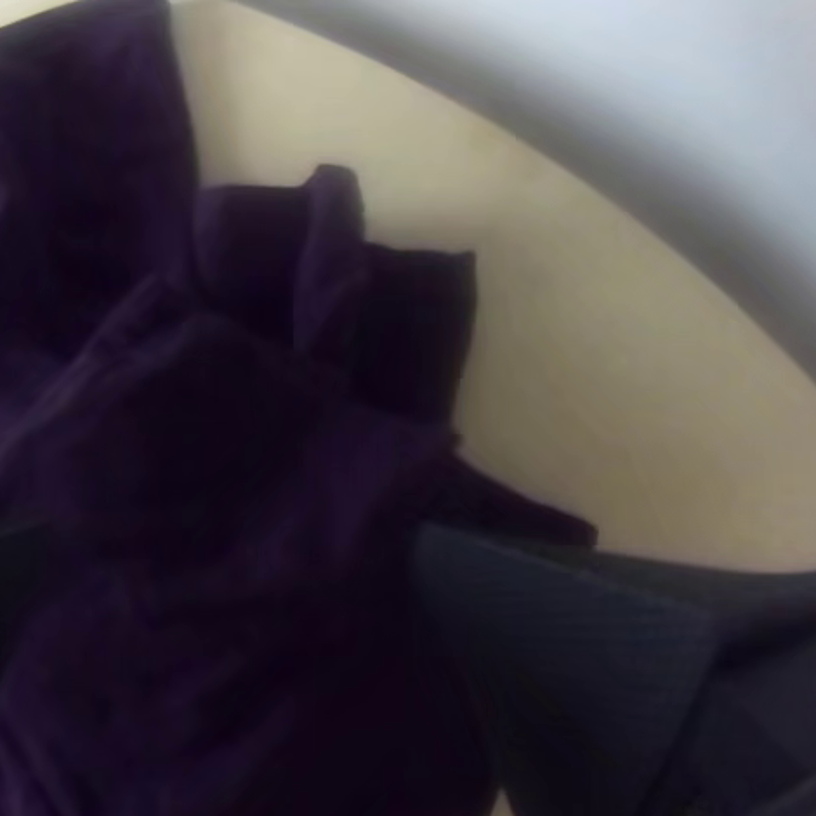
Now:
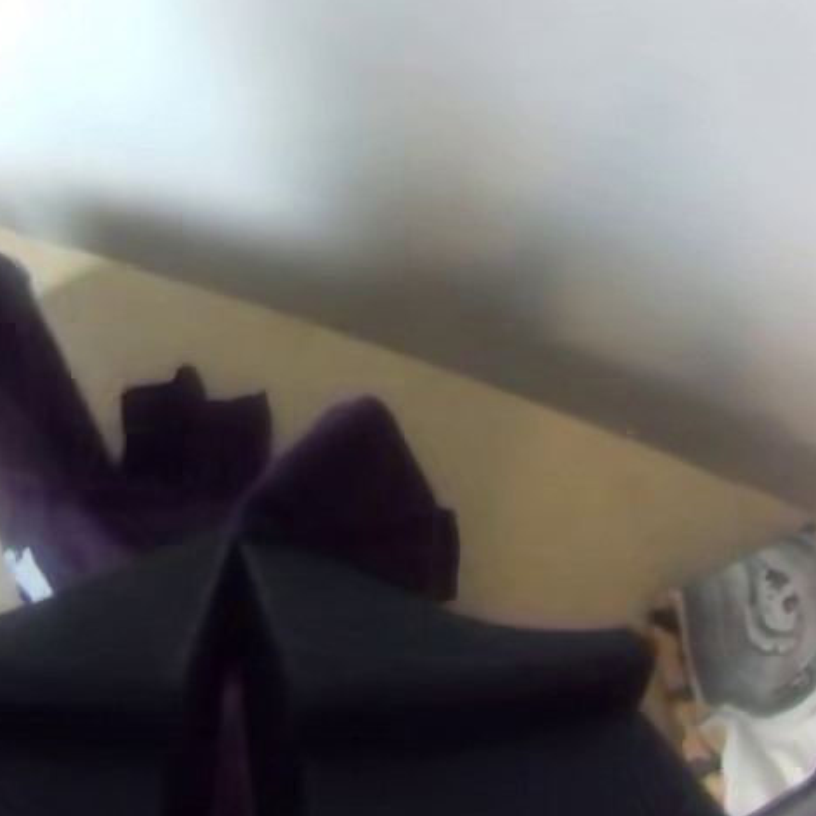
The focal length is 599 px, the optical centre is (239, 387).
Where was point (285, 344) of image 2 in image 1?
[499, 174]
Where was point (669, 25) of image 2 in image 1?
out of view
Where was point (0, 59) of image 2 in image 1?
out of view
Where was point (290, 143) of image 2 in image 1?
out of view
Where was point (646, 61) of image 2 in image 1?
out of view
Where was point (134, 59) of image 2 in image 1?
out of view
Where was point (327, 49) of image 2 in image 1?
out of view
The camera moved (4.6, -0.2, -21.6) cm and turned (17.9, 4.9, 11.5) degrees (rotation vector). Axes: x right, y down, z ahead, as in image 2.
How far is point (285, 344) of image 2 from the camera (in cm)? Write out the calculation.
Same point in image 1: (499, 174)
Lens distortion: too large to triangulate
Depth by eye ≈ 49.2 cm
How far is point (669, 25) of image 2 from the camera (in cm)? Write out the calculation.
Same point in image 1: out of view, so can't triangulate
Depth by eye ≈ 28.5 cm
